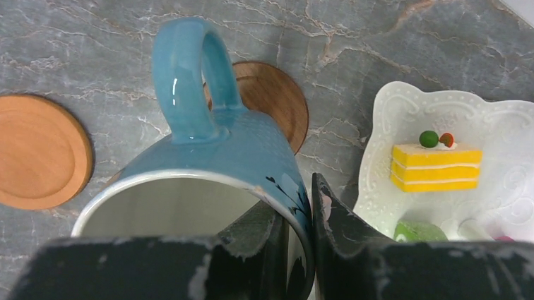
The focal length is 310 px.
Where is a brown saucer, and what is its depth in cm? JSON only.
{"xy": [44, 141], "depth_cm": 22.9}
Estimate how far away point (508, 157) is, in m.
0.270
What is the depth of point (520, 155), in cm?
27.1
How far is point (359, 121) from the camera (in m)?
0.255
